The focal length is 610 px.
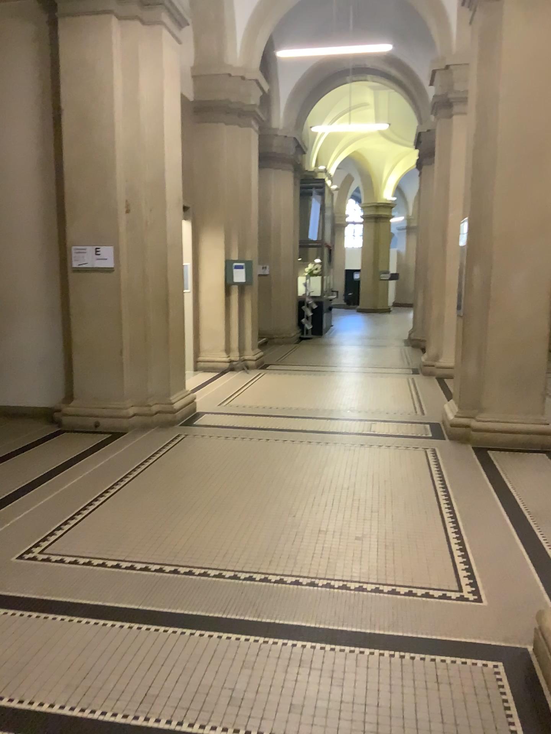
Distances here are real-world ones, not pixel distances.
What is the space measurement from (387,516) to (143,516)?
1534 mm

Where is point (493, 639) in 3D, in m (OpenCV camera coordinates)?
(0.92, 1.18, 2.56)

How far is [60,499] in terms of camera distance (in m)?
4.07

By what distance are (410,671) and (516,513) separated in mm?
1885

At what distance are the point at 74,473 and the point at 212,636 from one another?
7.83 ft

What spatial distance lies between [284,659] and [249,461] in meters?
2.56

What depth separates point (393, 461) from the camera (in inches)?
193

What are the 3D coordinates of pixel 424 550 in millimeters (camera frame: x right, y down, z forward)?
(833, 1062, 3381)

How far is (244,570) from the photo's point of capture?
314 cm

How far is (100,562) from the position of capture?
319 centimetres

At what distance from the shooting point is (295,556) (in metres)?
3.30

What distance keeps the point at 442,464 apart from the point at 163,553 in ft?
8.09

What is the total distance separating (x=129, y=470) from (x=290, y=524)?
1549 millimetres

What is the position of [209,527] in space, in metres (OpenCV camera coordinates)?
(-0.39, 1.01, 3.66)

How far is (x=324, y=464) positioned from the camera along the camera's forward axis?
4.86m

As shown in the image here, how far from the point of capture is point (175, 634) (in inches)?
101

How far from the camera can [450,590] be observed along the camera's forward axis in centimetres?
294

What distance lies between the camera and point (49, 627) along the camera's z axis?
8.67ft
